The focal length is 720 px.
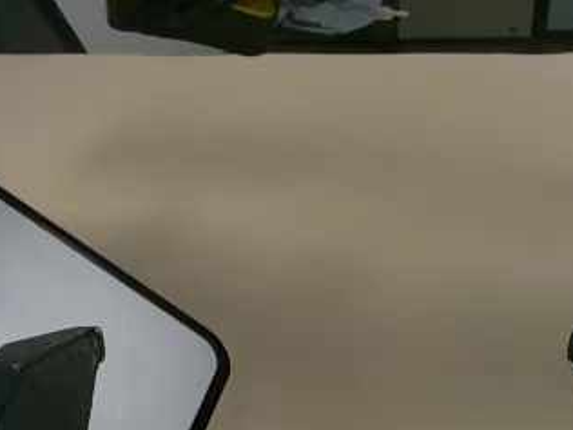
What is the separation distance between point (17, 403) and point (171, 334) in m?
0.142

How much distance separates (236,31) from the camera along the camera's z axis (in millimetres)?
261

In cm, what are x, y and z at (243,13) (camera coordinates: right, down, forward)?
(-1.5, -6.9, 25.5)

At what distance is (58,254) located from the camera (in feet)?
0.688

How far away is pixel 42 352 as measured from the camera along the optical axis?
0.082 metres

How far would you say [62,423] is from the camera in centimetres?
8.3

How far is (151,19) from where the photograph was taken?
0.837 feet

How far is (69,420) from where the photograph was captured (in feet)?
0.284

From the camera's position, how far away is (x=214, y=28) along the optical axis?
0.258 metres

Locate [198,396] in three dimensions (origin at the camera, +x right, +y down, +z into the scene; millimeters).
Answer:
(-25, 52, 200)

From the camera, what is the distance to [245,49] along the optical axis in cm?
26.9

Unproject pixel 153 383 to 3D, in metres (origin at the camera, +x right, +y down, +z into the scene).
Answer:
(-0.037, 0.047, 0.196)

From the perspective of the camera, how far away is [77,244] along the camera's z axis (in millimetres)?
215
